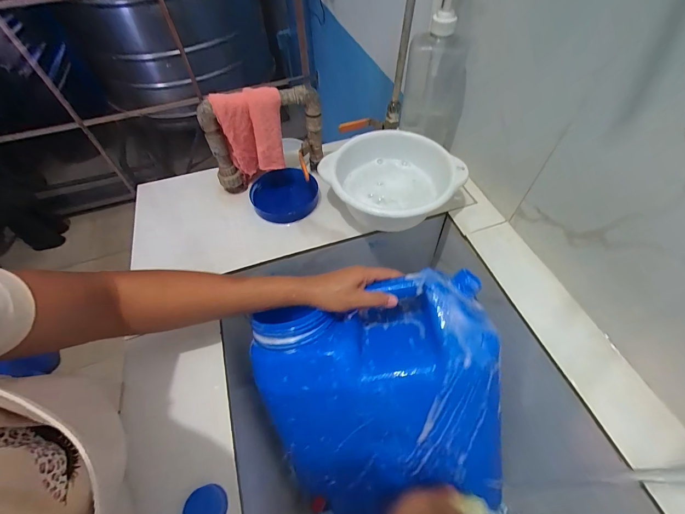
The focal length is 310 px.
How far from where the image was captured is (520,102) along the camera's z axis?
52.8cm

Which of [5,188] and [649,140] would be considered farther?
[5,188]

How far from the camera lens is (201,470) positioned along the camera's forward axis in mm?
338

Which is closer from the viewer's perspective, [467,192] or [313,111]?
[313,111]

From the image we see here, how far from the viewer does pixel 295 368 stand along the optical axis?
379 millimetres

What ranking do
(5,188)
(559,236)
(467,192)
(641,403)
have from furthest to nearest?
1. (5,188)
2. (467,192)
3. (559,236)
4. (641,403)

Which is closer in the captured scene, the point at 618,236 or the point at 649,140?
the point at 649,140

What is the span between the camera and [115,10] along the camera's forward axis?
111.1 centimetres

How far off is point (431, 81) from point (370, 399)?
500 millimetres

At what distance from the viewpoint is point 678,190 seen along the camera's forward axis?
300 millimetres

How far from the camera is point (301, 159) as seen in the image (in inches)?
21.20

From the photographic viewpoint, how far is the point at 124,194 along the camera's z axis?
1623mm

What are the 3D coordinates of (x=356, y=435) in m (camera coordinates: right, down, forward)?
(0.018, 0.231, 0.398)

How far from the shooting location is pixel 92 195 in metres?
1.564

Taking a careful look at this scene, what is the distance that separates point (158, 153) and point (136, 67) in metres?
0.417

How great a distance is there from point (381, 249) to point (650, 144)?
0.361 meters

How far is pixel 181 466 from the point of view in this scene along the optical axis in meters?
0.342

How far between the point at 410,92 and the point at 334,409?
0.514 m

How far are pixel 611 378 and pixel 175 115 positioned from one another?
5.612 ft

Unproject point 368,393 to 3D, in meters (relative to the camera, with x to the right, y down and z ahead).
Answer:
(0.031, 0.165, 0.371)

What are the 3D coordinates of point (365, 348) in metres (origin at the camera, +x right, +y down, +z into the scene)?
(0.030, 0.121, 0.407)

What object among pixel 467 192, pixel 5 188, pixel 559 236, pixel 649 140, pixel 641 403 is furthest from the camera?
pixel 5 188

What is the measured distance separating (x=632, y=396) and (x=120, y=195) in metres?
2.022
